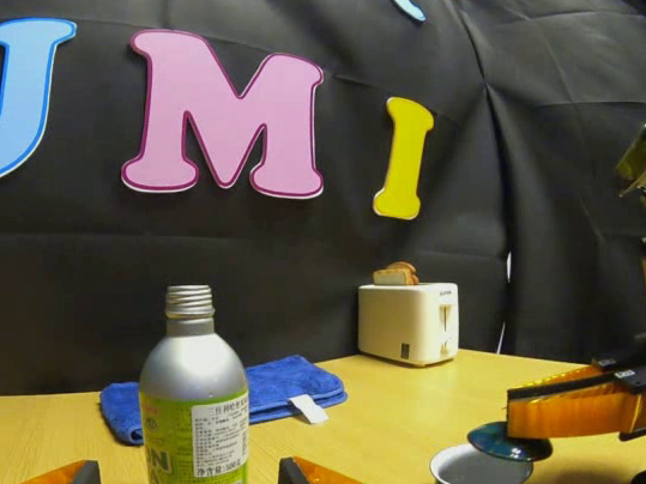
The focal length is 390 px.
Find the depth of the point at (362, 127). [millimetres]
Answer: 798mm
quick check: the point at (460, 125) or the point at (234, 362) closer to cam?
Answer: The point at (234, 362)
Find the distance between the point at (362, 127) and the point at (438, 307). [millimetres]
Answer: 436mm
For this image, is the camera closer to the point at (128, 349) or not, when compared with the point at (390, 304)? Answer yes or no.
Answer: Yes
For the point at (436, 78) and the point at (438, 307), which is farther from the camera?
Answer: The point at (436, 78)
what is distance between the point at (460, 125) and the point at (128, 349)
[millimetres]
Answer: 1077mm
